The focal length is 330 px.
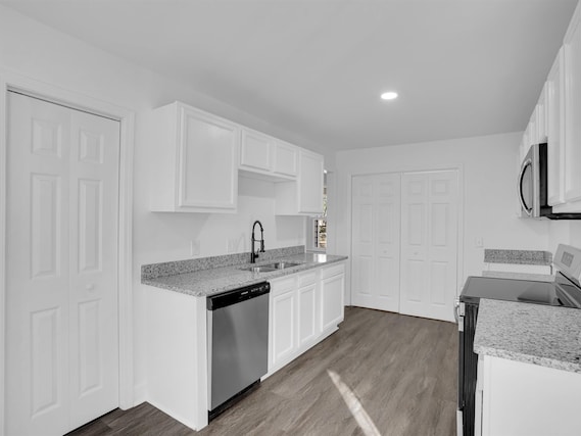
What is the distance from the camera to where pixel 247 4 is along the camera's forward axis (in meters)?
1.70

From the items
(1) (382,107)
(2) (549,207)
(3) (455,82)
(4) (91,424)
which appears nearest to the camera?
(2) (549,207)

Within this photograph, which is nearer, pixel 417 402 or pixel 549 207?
pixel 549 207

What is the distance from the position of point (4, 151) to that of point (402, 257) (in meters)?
4.43

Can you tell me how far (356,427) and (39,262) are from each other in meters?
2.21

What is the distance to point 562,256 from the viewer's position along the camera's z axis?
219 centimetres

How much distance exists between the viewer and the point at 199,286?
2.24m

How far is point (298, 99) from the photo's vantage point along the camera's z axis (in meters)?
3.03

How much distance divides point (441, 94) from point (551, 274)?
2119 mm

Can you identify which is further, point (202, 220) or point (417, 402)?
point (202, 220)

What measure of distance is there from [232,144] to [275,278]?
3.81 feet

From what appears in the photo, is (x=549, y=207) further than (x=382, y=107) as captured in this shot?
No

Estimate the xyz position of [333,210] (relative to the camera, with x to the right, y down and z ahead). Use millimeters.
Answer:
(678, -113, 5278)

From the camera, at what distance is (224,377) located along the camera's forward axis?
2298mm

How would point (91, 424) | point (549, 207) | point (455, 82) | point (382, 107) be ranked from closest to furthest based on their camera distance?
point (549, 207)
point (91, 424)
point (455, 82)
point (382, 107)

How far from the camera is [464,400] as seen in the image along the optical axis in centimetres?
197

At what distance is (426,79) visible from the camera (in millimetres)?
2554

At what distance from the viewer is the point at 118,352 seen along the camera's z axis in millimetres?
2334

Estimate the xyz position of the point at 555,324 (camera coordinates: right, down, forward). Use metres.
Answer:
(1.09, 0.44, 1.38)

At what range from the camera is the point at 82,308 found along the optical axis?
2.14 meters

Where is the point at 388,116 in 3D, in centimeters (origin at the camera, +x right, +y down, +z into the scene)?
(103, -106, 350)

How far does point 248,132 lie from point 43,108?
146cm

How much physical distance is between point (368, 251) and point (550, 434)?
400 cm
